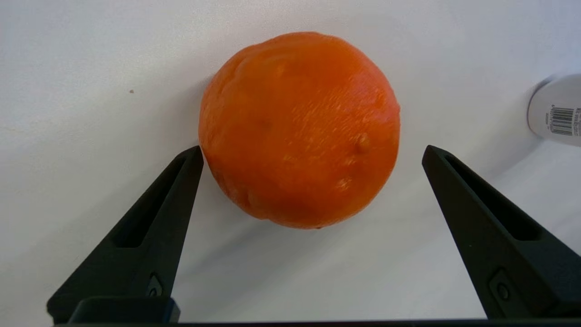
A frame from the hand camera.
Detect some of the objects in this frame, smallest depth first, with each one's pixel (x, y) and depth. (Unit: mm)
- orange round fruit: [298, 130], 79 mm
- white bottle: [554, 111], 198 mm

